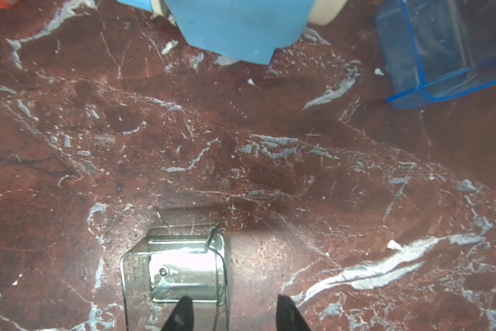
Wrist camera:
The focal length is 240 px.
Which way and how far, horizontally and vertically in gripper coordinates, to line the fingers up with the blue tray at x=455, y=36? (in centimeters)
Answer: Aligning the claw with the blue tray at x=455, y=36 in the tool frame takes 12.6 centimeters right and 9.4 centimeters up.
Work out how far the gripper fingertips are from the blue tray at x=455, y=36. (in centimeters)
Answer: 18.1 centimeters away.
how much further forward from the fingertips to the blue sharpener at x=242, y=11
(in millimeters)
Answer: The blue sharpener at x=242, y=11 is 35 millimeters ahead.
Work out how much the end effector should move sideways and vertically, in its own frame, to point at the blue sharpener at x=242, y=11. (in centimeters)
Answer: It's 0.2 centimeters right and 9.9 centimeters up in the gripper's frame.
